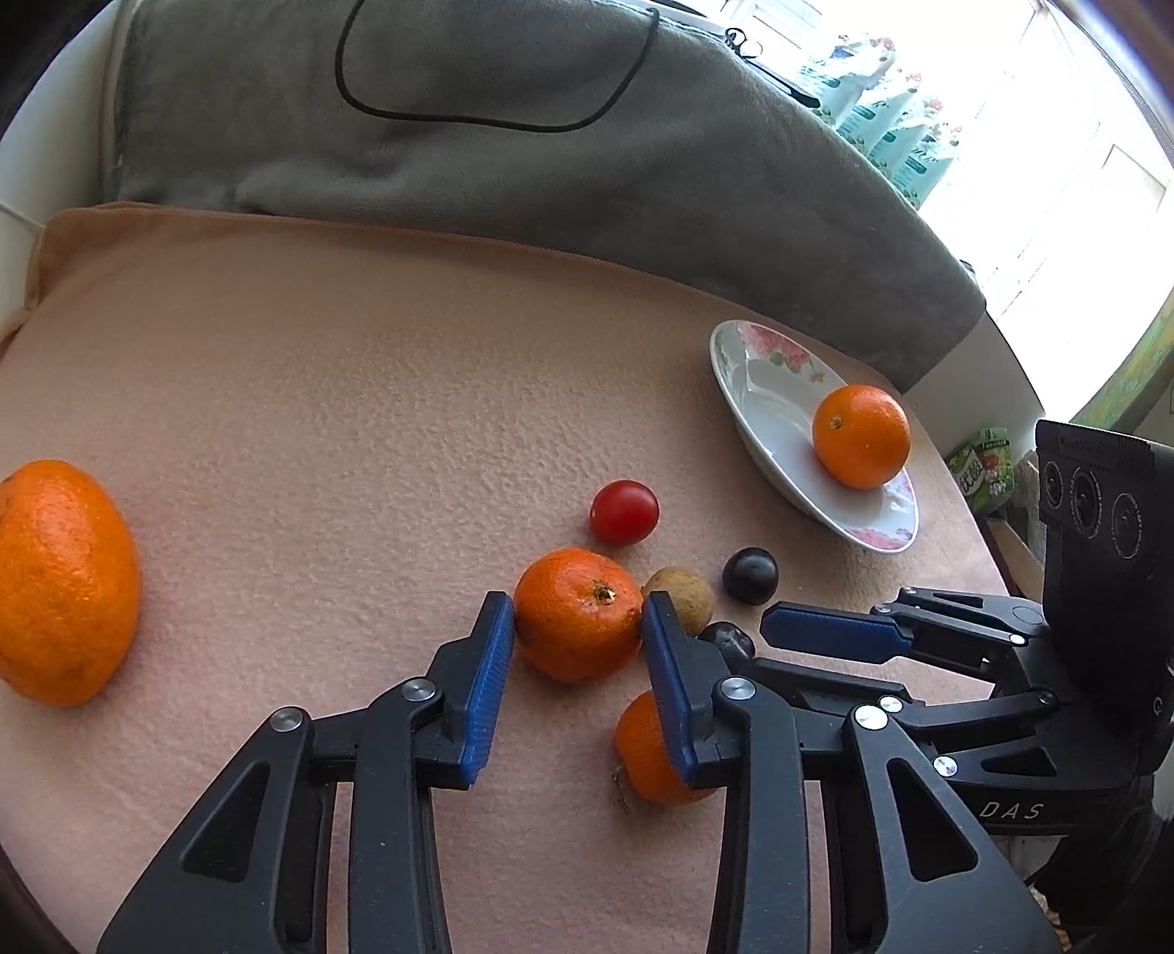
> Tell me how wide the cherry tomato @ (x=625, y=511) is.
2.5 cm
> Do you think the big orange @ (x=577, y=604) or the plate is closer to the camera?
The big orange is nearer the lens.
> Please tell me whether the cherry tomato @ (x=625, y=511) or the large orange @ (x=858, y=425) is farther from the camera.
The large orange, it's more distant.
